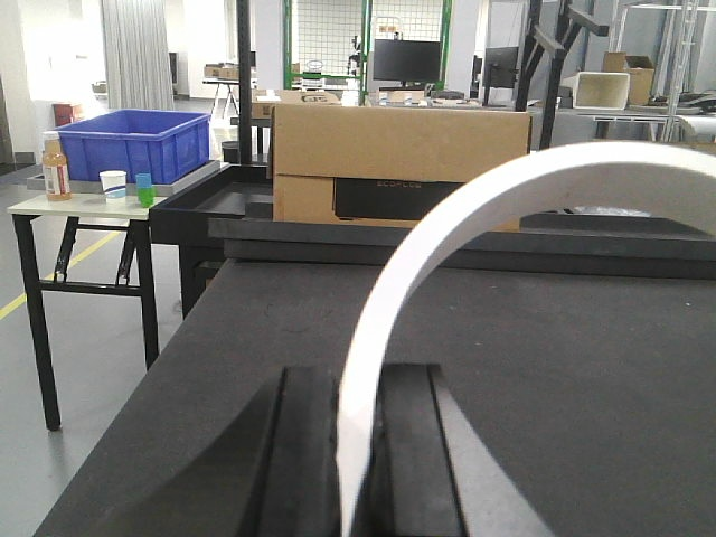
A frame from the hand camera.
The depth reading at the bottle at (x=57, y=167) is 1.640 m.
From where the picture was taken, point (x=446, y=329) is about 0.827 m away.
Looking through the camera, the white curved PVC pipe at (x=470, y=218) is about 0.123 m away.
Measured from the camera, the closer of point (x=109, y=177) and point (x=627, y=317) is point (x=627, y=317).
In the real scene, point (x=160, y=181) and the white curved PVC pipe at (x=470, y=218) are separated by 1.744 m, point to point.
